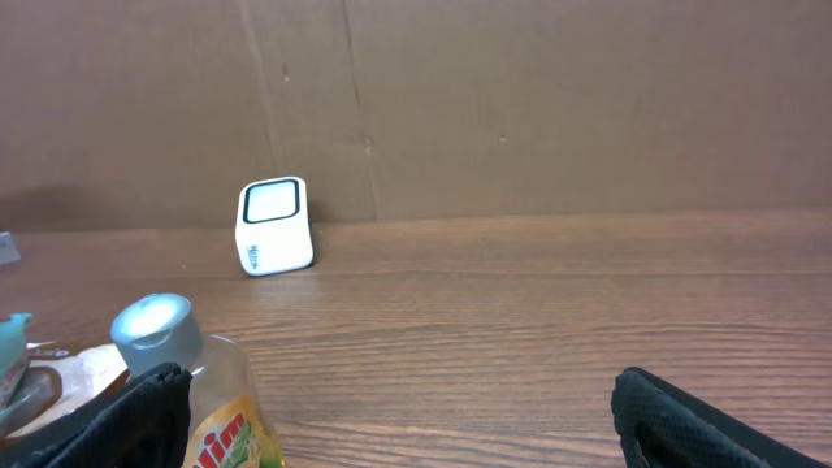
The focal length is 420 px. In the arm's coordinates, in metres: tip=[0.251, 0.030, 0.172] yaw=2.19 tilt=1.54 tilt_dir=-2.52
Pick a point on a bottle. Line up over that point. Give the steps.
Bottle: pixel (157, 336)
Going straight down, the gripper lands: below the image
Offset right in the image ~ -0.108 m
Offset up in the image ~ 0.065 m
Image right, in the arm's axes = (cos(yaw), sin(yaw)) = (cos(2.19), sin(2.19)) = (-0.580, 0.814)
Image up, in the arm's axes = (-sin(yaw), cos(yaw)) = (-0.814, -0.580)
Move = offset right * image right + offset up * image up = -0.108 * (-0.580, 0.814) + 0.065 * (-0.814, -0.580) = (0.010, -0.126) m
Goal = tip + move = (0.251, 0.030) + (0.010, -0.126) = (0.261, -0.096) m
Length of the move = sqrt(0.010**2 + (-0.126)**2) = 0.126 m
Lined up before the move (within 0.02 m)? 0.126 >= 0.02, so no
